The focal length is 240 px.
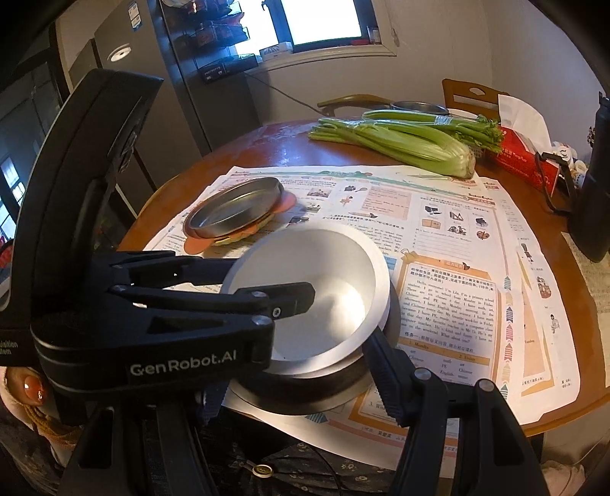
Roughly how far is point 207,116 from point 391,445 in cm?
126.2

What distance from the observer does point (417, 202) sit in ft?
0.939

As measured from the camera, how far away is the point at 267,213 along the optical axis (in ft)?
0.911

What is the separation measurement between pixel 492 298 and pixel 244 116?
58.00 inches

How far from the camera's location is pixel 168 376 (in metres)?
0.055

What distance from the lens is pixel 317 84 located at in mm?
1092

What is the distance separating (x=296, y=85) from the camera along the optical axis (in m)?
1.117

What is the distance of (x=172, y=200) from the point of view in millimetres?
476

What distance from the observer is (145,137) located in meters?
0.871

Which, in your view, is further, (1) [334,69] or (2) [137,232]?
(1) [334,69]

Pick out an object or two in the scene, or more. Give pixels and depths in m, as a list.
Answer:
- flat metal plate (305, 403): 0.124 m

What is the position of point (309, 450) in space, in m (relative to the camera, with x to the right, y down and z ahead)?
(0.009, 0.233, 0.229)

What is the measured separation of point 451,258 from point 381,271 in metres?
0.144

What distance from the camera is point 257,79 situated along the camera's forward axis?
3.641 ft

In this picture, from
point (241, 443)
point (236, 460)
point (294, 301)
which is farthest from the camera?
point (241, 443)

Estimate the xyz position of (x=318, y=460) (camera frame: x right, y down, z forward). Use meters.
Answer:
(0.020, 0.237, 0.214)

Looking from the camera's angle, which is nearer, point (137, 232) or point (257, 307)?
point (257, 307)

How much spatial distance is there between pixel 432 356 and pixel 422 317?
38 millimetres
